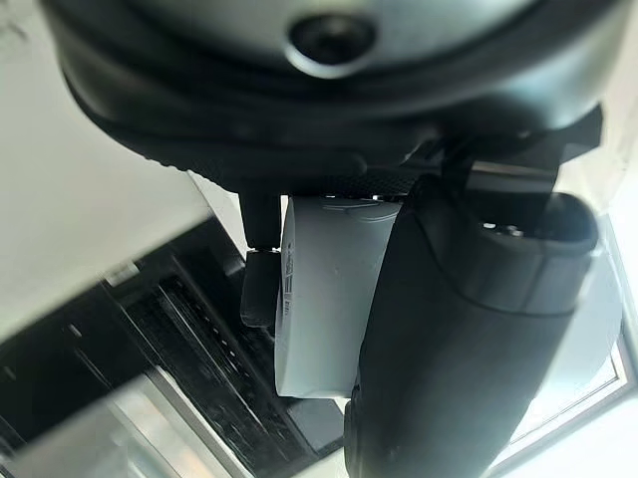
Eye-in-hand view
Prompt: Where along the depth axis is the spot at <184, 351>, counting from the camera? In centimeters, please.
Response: 60.2

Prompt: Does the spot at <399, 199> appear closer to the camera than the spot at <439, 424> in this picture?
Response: nope

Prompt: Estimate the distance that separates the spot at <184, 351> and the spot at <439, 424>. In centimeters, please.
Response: 64.5

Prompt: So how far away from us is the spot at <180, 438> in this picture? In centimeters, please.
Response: 38.2

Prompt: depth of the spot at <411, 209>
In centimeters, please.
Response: 6.3

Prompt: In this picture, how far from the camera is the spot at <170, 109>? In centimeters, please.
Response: 4.9

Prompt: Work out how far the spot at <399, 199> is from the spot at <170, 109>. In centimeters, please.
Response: 6.9

